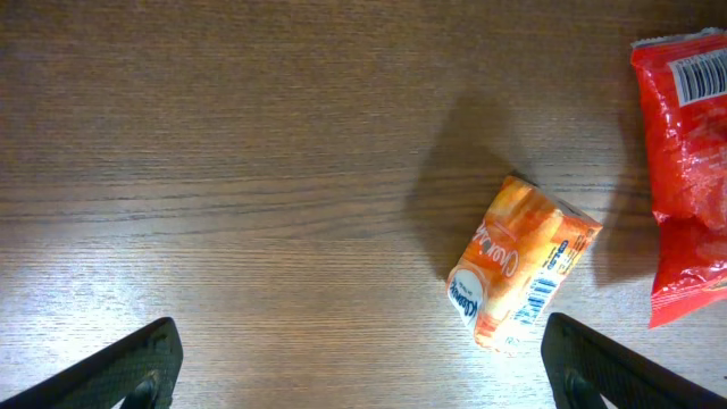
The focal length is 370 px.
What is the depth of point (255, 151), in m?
0.185
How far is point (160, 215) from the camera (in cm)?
19.3
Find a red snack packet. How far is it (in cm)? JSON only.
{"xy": [679, 61], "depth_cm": 16.7}
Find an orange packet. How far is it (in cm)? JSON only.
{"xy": [534, 236], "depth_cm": 15.8}
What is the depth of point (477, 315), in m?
0.176
